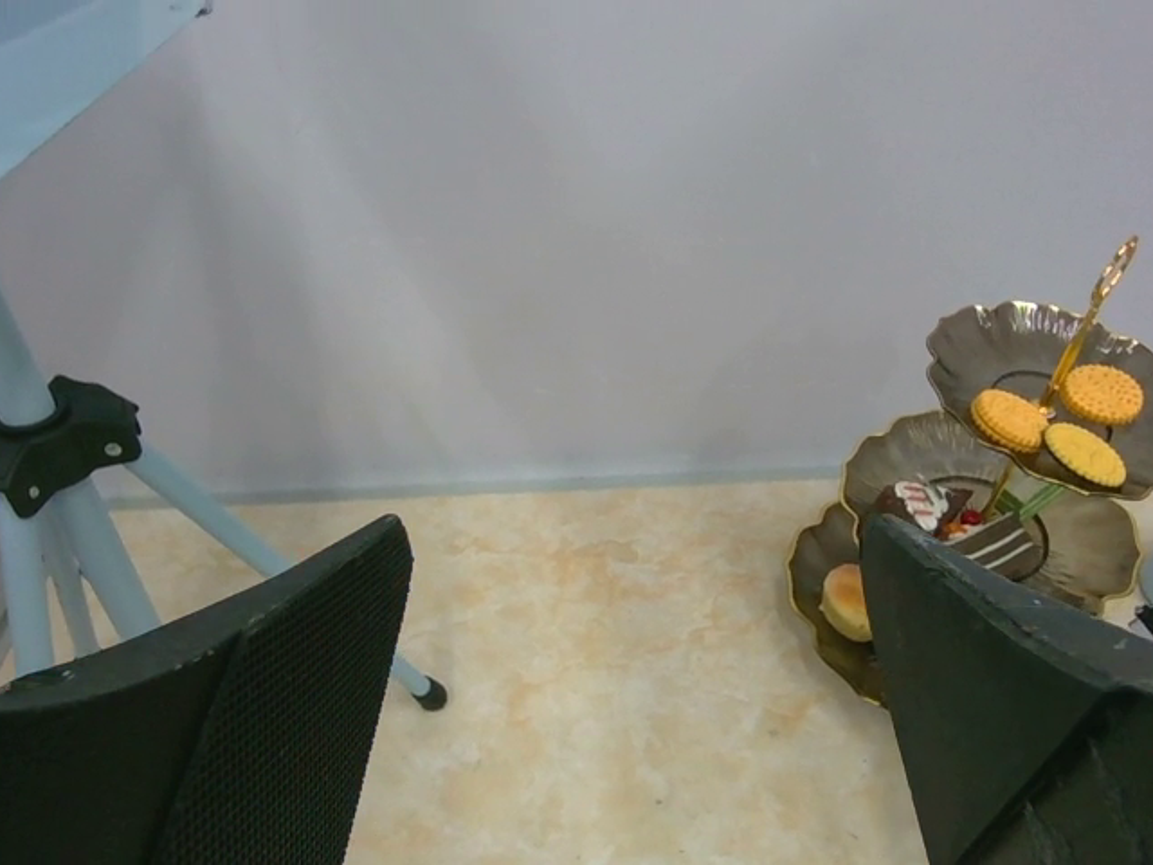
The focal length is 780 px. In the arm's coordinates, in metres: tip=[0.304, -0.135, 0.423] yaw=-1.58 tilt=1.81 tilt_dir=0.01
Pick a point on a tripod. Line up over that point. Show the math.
Tripod: pixel (62, 424)
Going straight down, the gripper lands: below the image
Error right in the image ≈ -0.221 m
Error up in the image ≈ 0.140 m
Image right, in the arm's axes = (cos(yaw), sin(yaw)) = (cos(-1.58), sin(-1.58)) = (-0.009, -1.000)
Image up, in the arm's axes = (-sin(yaw), cos(yaw)) = (1.000, -0.009)
Move = error right × image right + error up × image up = -0.221 × (-0.009, -1.000) + 0.140 × (1.000, -0.009) = (0.142, 0.220) m
Goal = tip + move = (0.304, -0.135) + (0.142, 0.220) = (0.446, 0.085) m
Distance to move = √(0.142² + 0.220²) = 0.262 m
Lined up to begin with (within 0.02 m)? 0.262 ≥ 0.02, so no
